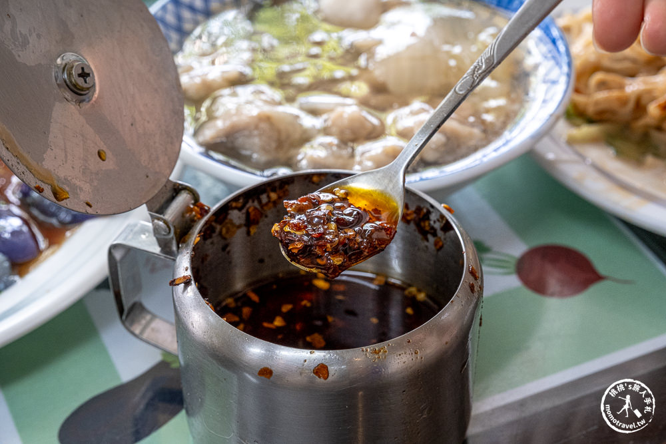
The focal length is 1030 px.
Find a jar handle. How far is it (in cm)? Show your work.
Location: (134, 282)
Edges: (127, 226), (151, 343)
Size in the image = √((151 − 127)² + (343 − 226)²) = 119 px
Physical size ≈ 3.3 cm
Depth = focal length × physical size / size in the image = 1030 × 3.3 / 119 = 28.6 cm
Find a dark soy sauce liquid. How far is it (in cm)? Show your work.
Location: (329, 311)
Edges: (217, 311), (441, 307)
Size in the image = √((441 − 217)² + (311 − 307)²) = 224 px
Physical size ≈ 6.3 cm
Depth = focal length × physical size / size in the image = 1030 × 6.3 / 224 = 29.0 cm
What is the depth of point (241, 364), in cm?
23.5
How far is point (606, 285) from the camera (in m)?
0.330
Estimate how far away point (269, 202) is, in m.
0.285
